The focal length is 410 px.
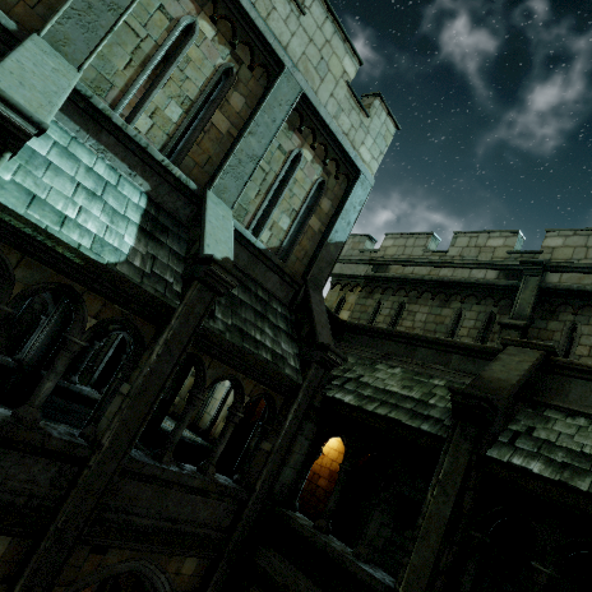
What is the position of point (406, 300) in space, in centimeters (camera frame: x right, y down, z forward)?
(399, 19, 1450)

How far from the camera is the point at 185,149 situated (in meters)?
7.93

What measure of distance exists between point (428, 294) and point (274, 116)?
8.09 meters

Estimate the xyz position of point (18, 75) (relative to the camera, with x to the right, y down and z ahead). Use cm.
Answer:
(-338, -268, 534)

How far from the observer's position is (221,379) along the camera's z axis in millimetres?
7518

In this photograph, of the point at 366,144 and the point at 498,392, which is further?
the point at 366,144

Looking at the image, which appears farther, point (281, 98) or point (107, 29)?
point (281, 98)

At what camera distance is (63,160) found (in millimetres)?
6126

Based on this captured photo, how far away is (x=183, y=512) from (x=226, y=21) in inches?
363

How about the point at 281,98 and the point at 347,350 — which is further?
the point at 347,350

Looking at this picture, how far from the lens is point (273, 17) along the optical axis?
878cm

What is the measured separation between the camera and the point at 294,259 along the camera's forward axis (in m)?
9.99

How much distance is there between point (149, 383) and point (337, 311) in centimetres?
1112

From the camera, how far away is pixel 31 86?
543 cm

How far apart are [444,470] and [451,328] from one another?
741 cm

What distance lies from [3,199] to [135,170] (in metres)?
2.69

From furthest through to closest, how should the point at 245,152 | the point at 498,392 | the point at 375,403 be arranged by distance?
1. the point at 245,152
2. the point at 375,403
3. the point at 498,392

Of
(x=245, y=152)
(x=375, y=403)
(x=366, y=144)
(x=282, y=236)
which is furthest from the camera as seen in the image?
(x=366, y=144)

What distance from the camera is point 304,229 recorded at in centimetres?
1006

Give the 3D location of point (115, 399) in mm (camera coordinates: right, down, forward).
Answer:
(-2720, 1589, 6250)

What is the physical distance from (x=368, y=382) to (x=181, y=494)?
4214 mm

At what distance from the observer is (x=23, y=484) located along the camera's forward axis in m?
5.44

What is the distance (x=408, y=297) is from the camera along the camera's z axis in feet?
47.5
